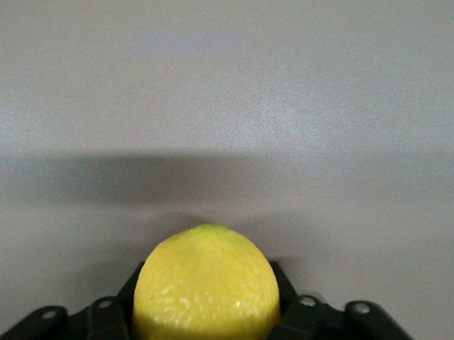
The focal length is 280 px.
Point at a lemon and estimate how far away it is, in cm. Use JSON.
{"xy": [207, 286], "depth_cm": 10.5}
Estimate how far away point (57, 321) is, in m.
0.101
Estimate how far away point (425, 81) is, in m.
0.153
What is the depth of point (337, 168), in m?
0.154
